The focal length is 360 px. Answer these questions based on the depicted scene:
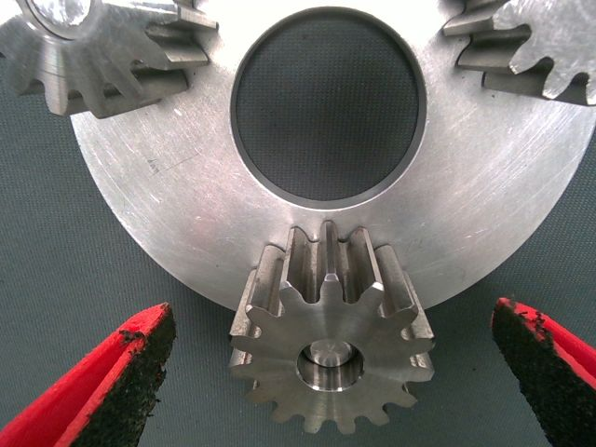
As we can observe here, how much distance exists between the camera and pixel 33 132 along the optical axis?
10.2 cm

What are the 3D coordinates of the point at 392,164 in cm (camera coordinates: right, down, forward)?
(2.5, -1.5, 10.1)

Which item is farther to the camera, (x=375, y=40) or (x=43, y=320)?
(x=43, y=320)

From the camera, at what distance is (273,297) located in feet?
0.286

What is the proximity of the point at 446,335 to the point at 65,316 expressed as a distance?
14.1 cm

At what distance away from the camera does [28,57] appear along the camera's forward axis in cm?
6.2

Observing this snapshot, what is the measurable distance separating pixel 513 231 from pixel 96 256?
132 millimetres

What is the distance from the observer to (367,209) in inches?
4.04

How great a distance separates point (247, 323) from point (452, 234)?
63mm

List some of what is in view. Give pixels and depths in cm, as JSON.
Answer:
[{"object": "larger gear", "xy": [89, 51], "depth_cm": 6.1}, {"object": "small straight-toothed gear", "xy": [331, 359], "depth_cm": 9.4}]

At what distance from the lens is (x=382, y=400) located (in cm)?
9.2

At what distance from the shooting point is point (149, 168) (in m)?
0.097

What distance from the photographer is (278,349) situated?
8.6cm

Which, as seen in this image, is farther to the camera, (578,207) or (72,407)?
(578,207)

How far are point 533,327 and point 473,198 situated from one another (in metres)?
0.036

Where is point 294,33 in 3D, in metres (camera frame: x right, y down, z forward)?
(-0.002, -0.046, 0.088)

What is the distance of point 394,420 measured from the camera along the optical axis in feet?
0.494
